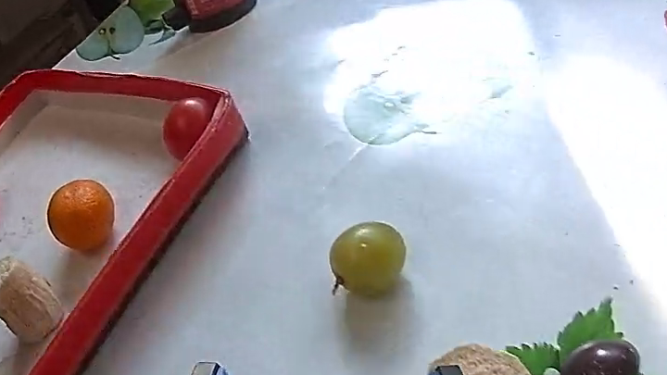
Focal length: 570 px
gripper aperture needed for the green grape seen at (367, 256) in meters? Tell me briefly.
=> I'd put it at 0.026 m.
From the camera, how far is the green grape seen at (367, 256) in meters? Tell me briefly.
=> Depth: 0.198 m.
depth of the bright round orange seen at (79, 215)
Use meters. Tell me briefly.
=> Estimated at 0.253 m.
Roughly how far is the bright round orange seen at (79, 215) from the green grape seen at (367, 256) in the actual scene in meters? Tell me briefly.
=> Close to 0.143 m.
